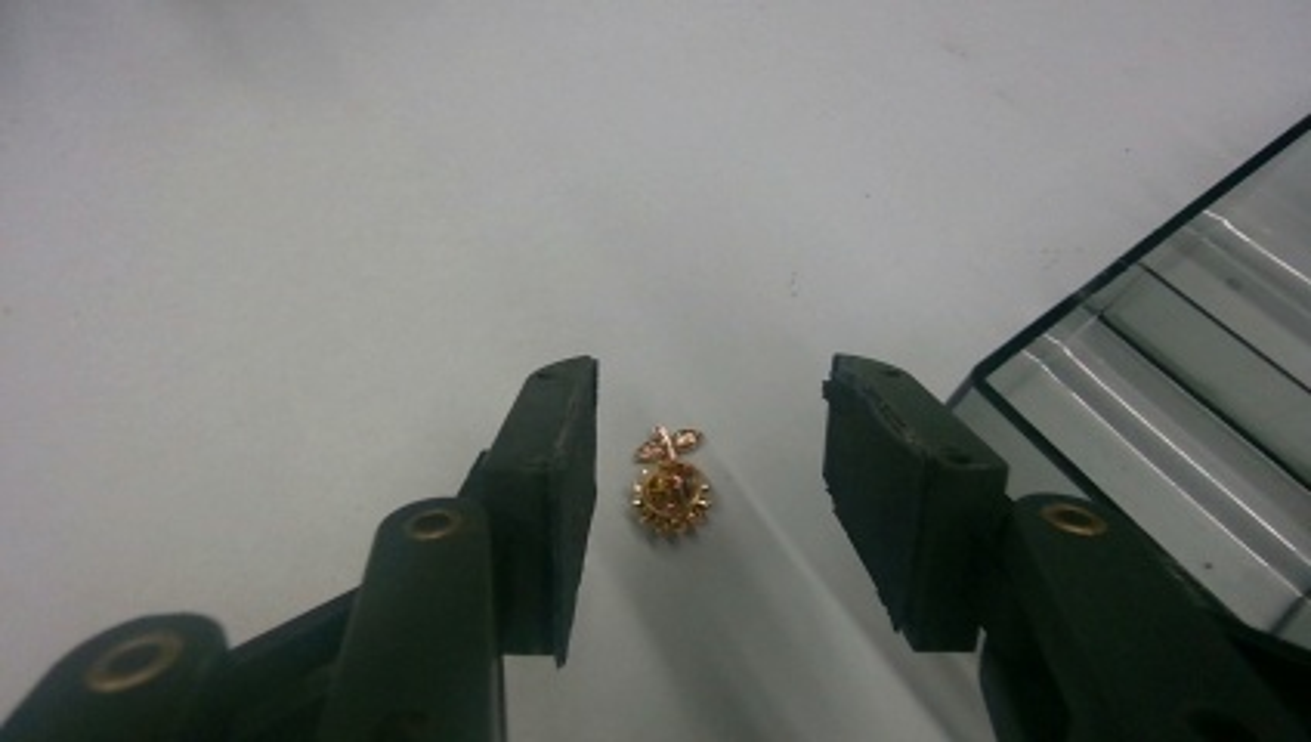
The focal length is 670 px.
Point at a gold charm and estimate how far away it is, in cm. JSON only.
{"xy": [669, 490], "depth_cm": 12.7}
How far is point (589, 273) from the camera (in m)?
0.15
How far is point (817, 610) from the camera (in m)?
0.12
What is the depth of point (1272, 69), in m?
0.20
